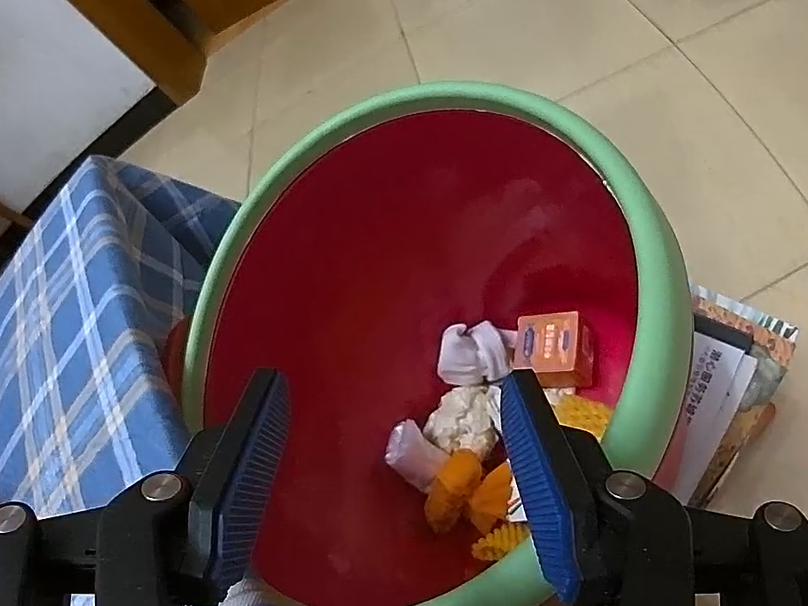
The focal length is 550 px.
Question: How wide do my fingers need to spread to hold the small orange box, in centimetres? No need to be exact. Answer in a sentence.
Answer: It's about 6 cm across.

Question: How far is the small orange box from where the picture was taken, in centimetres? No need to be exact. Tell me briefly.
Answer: Close to 37 cm.

